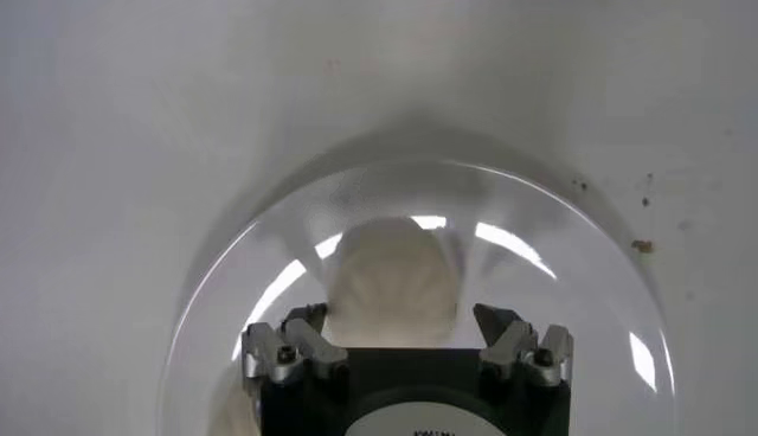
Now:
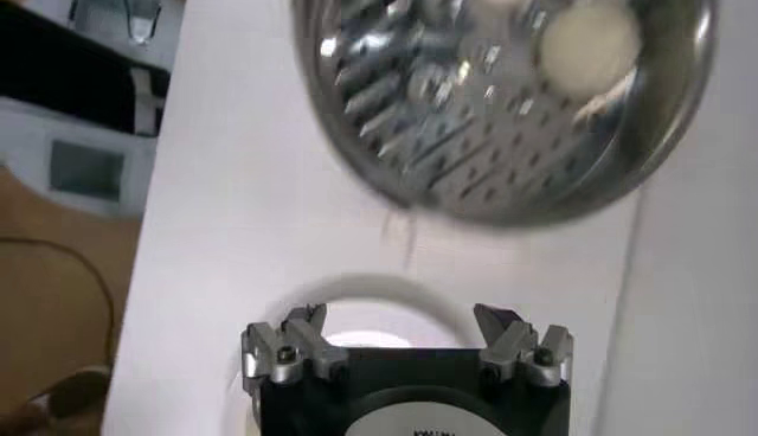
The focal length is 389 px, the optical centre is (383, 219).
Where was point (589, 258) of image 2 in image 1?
out of view
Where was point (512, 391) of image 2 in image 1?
on the gripper
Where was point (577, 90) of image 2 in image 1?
out of view
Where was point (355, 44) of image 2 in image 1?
out of view
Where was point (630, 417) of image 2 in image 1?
out of view
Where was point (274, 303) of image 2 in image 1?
[225, 218]
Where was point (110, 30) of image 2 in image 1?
out of view
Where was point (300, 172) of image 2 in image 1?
out of view
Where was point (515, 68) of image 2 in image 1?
out of view
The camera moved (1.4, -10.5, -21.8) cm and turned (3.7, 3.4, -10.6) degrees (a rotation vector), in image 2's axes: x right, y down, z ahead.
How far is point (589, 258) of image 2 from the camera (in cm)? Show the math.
In image 1: out of view, so can't triangulate
Depth by eye ≈ 49.5 cm
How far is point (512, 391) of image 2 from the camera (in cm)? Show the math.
In image 1: it moves with the camera, so can't triangulate
Depth by eye ≈ 14.2 cm
